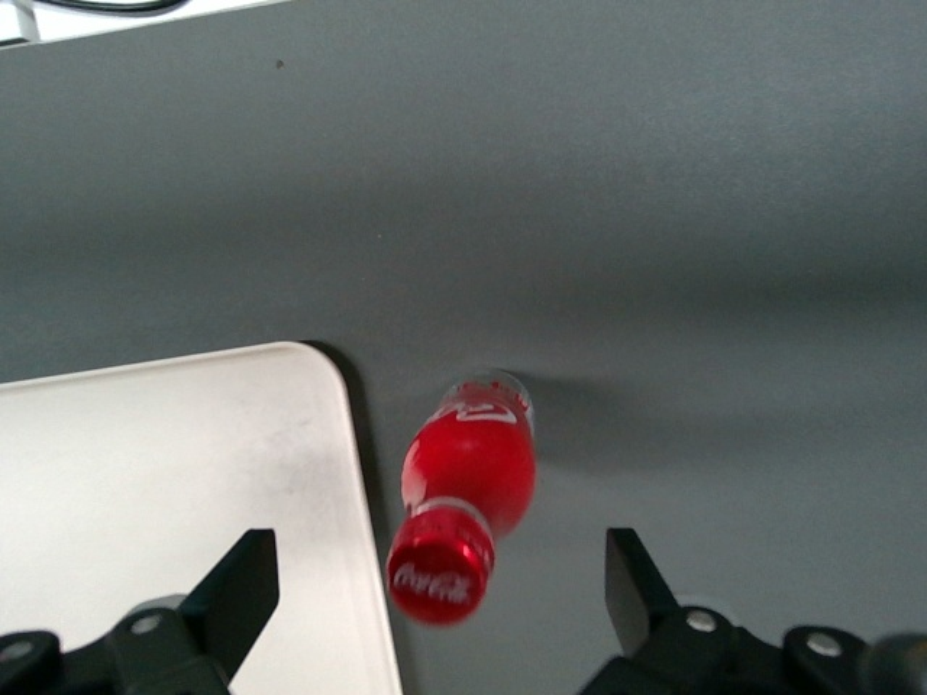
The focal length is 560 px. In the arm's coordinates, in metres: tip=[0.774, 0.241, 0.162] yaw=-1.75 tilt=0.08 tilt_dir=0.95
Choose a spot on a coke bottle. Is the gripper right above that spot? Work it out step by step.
Coke bottle: pixel (468, 469)
Spot straight below the gripper: (435, 539)
Error right in the picture ~ 0.008 m
Error up in the picture ~ 0.013 m
Picture right, in the arm's axes = (cos(yaw), sin(yaw)) = (cos(-1.75), sin(-1.75)) = (-0.178, -0.984)
Picture up, in the arm's axes = (-sin(yaw), cos(yaw)) = (0.984, -0.178)
Move = error right * picture right + error up * picture up = 0.008 * (-0.178, -0.984) + 0.013 * (0.984, -0.178) = (0.011, -0.010) m
New position = tip + move = (0.774, 0.241) + (0.011, -0.010) = (0.785, 0.231) m
Length of the move = sqrt(0.011**2 + (-0.010)**2) = 0.015 m
Lined up (within 0.02 m)? 0.015 < 0.02, so yes
